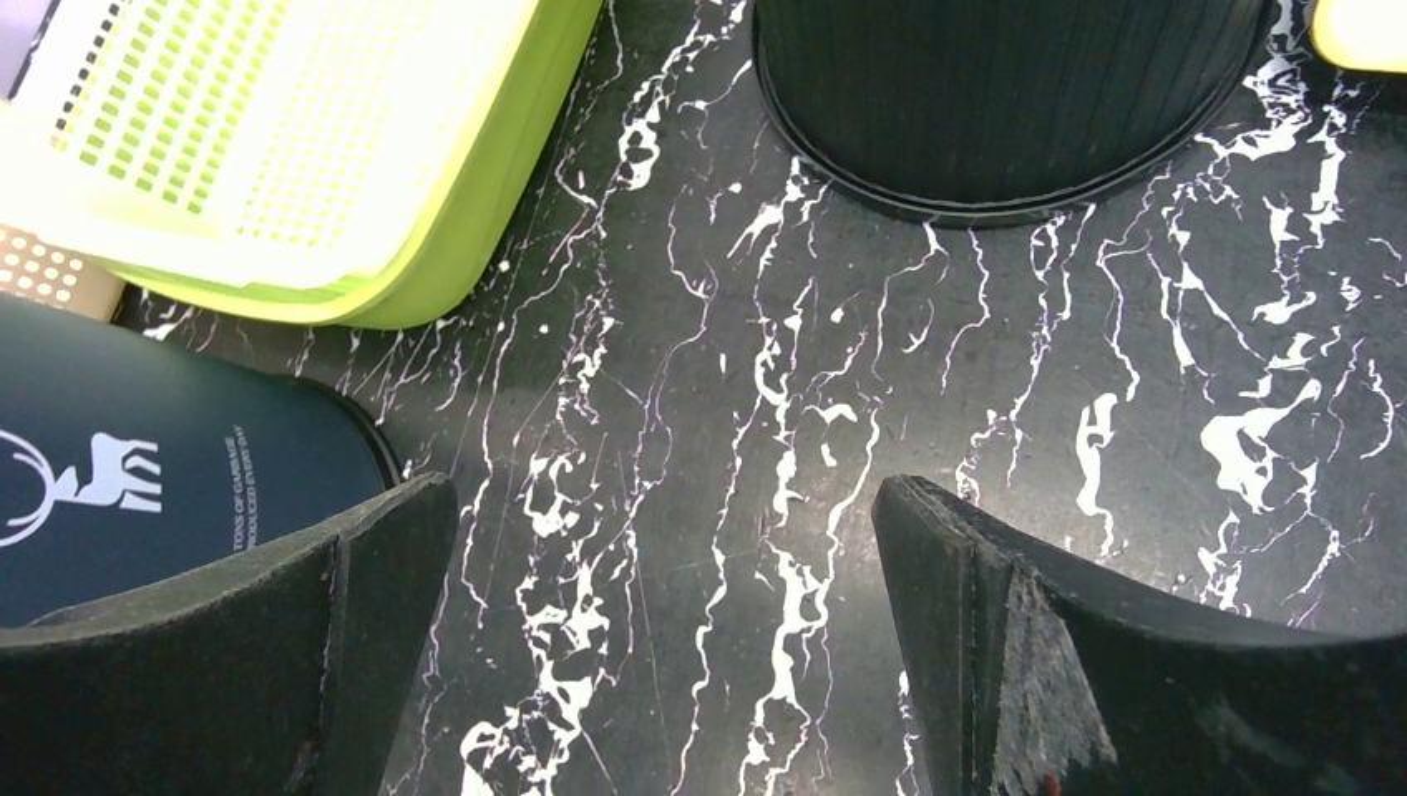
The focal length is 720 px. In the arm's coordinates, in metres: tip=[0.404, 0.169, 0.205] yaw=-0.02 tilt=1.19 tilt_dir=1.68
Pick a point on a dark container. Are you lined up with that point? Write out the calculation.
Dark container: at (178, 456)
Where the gripper would land if it went straight down: (803, 559)
Gap right in the image ≈ -0.211 m
Gap up in the image ≈ 0.033 m
Image right, in the arm's axes = (cos(yaw), sin(yaw)) = (cos(-0.02), sin(-0.02)) = (1.000, -0.020)
Image up, in the arm's axes = (-sin(yaw), cos(yaw)) = (0.020, 1.000)
Move = gap right × image right + gap up × image up = -0.211 × (1.000, -0.020) + 0.033 × (0.020, 1.000) = (-0.210, 0.037) m
Goal = tip + move = (0.404, 0.169) + (-0.210, 0.037) = (0.194, 0.206) m
Distance to move = √((-0.210)² + 0.037²) = 0.213 m
Lined up (within 0.02 m)? 0.213 ≥ 0.02, so no
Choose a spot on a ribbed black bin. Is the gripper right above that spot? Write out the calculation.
Ribbed black bin: at (979, 108)
Where the gripper would land if it went straight down: (803, 559)
Gap right in the image ≈ 0.088 m
Gap up in the image ≈ 0.160 m
Image right, in the arm's axes = (cos(yaw), sin(yaw)) = (cos(-0.02), sin(-0.02)) = (1.000, -0.020)
Image up, in the arm's axes = (-sin(yaw), cos(yaw)) = (0.020, 1.000)
Move = gap right × image right + gap up × image up = 0.088 × (1.000, -0.020) + 0.160 × (0.020, 1.000) = (0.091, 0.158) m
Goal = tip + move = (0.404, 0.169) + (0.091, 0.158) = (0.495, 0.327) m
Distance to move = √(0.091² + 0.158²) = 0.182 m
Lined up (within 0.02 m)? 0.182 ≥ 0.02, so no
